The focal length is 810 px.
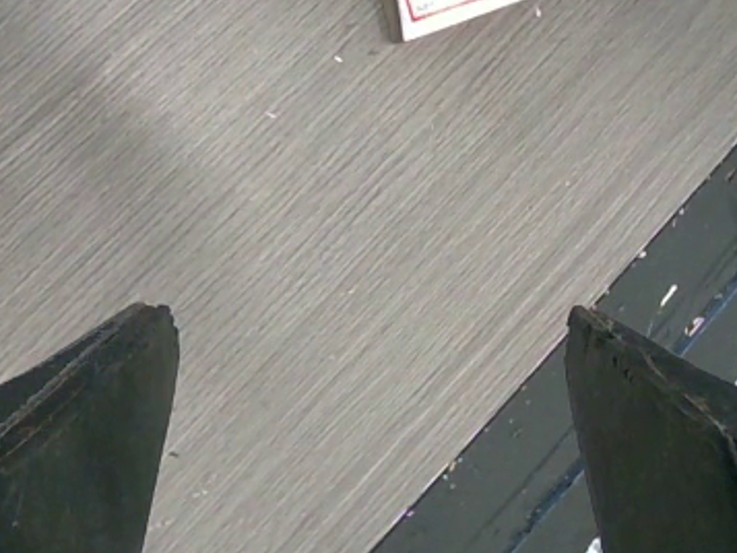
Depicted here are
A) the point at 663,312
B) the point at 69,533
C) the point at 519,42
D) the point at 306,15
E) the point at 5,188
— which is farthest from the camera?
the point at 663,312

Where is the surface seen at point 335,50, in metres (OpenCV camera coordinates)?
(-0.013, -0.087, 0.309)

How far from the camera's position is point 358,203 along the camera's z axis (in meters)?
0.327

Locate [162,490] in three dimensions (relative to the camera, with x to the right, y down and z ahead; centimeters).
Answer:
(-8.0, 8.3, 32.2)

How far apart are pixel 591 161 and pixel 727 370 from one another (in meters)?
0.152

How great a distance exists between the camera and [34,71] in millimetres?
269

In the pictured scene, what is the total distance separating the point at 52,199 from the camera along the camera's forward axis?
281 millimetres

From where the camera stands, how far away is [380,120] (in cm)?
32.3

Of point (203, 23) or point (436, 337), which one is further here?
point (436, 337)

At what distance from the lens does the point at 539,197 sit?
363 mm

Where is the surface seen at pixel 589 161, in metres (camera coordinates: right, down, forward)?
(0.102, -0.053, 0.370)

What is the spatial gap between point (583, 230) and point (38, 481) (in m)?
0.321

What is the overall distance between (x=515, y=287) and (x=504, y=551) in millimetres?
132

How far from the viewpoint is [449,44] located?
0.328 meters

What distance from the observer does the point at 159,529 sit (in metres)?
0.325

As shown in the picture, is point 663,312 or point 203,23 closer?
point 203,23

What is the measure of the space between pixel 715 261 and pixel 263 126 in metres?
0.252

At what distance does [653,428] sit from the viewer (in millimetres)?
103

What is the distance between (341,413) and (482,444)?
7.5cm

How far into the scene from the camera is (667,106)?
0.382m

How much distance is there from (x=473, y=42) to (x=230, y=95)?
10.6 cm

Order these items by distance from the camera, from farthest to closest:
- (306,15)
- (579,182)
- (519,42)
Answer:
(579,182)
(519,42)
(306,15)

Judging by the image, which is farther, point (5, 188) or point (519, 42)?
point (519, 42)
